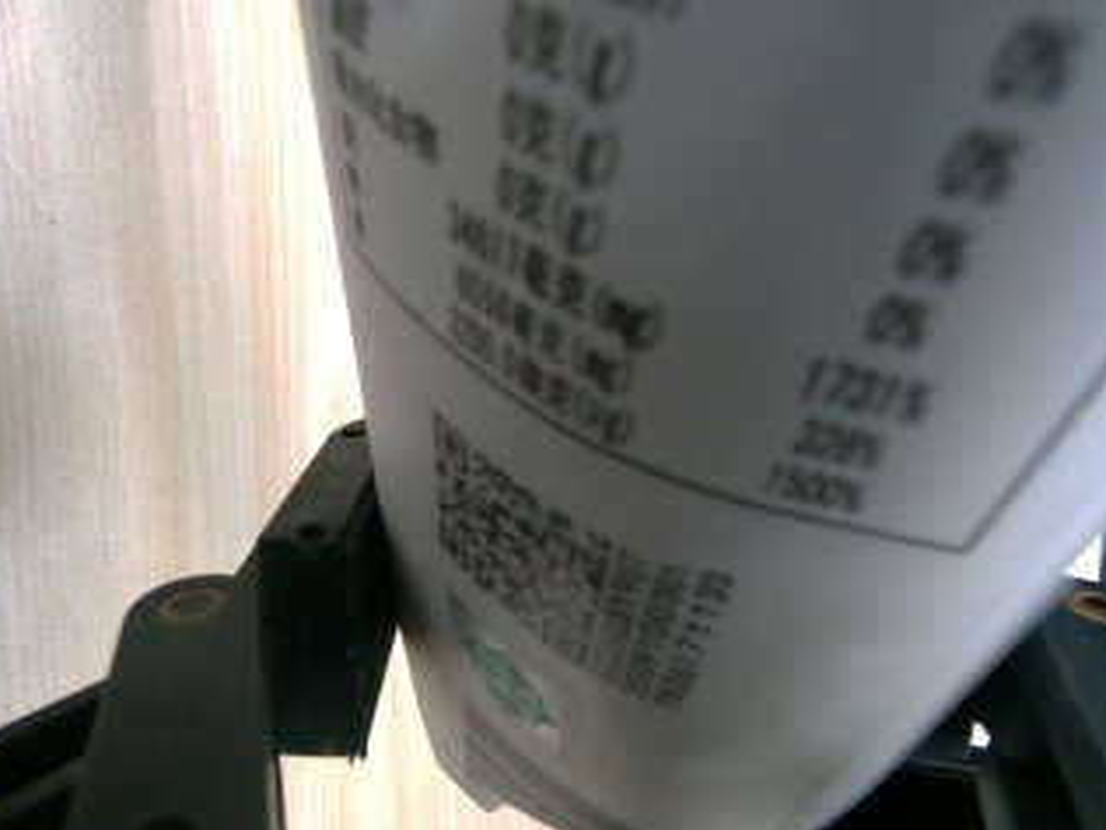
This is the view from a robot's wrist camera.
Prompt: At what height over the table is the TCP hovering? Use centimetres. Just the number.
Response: 9.7

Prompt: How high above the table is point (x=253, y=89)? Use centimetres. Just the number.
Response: 0.0

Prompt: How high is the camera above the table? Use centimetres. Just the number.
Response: 13.5

